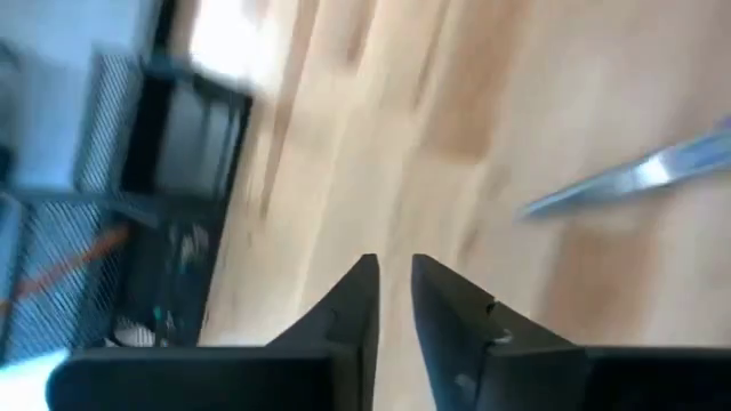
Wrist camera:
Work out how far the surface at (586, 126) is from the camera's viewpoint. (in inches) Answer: It's roughly 7.3 inches from the lens.
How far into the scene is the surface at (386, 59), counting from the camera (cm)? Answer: Around 23.1 centimetres.
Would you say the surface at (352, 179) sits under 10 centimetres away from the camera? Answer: Nope
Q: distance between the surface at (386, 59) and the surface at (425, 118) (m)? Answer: Somewhere around 0.047 metres.
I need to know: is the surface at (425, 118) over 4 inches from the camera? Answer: Yep
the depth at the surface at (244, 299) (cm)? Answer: The surface at (244, 299) sits about 27.2 centimetres away.
